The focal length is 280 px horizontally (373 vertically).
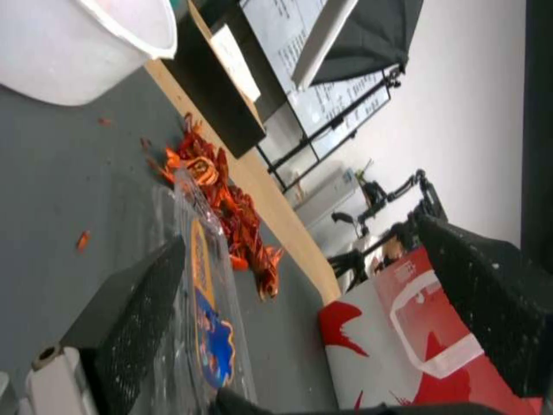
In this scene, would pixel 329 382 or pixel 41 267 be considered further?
pixel 329 382

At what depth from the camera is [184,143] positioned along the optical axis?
38.1 centimetres

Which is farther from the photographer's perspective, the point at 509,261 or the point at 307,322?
the point at 307,322

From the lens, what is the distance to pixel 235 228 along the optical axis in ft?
1.346

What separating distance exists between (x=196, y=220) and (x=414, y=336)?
39.6cm

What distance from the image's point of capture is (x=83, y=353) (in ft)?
0.214

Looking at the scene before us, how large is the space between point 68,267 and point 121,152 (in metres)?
0.125

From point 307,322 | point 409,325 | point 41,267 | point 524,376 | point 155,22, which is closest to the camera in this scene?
point 524,376

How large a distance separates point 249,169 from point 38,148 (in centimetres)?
49.6

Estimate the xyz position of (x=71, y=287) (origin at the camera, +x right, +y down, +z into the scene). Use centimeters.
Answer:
(-13.9, 4.0, 18.9)

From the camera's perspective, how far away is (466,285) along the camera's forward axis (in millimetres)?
90

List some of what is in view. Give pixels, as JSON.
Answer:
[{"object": "container", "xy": [199, 288]}]

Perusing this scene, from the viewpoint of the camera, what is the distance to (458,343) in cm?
43.6

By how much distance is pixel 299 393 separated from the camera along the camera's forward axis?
1.380 feet

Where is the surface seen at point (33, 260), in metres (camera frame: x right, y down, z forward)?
(-0.153, 0.024, 0.175)

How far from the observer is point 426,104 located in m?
2.870

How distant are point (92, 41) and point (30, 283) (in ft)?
0.418

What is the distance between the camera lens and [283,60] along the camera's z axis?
2.450m
